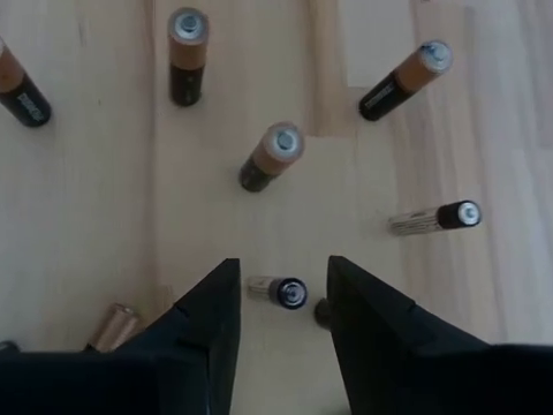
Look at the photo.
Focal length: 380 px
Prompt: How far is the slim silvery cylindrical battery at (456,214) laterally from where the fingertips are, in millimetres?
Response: right 69

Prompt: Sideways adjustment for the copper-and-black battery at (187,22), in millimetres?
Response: left 28

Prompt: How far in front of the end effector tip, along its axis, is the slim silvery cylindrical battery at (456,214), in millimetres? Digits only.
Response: 33

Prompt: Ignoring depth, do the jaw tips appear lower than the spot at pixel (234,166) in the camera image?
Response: yes

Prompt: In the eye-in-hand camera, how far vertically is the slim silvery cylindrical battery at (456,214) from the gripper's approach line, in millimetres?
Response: up 5

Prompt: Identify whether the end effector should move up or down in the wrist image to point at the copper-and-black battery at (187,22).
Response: up

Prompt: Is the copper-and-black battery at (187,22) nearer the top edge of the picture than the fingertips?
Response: yes

